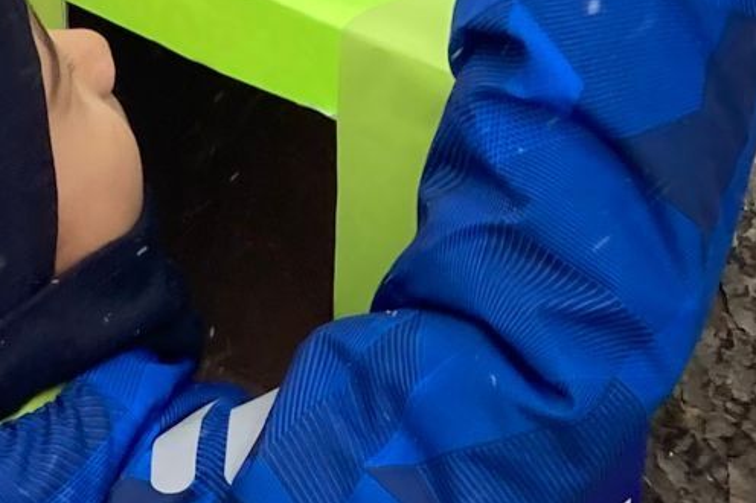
Estimate the distance from the camera to the box entrance hole. Use millimetres. No need to be exact. -> 1210
distance camera the green cardboard box
Use millimetres. No need to be exact. -> 1019
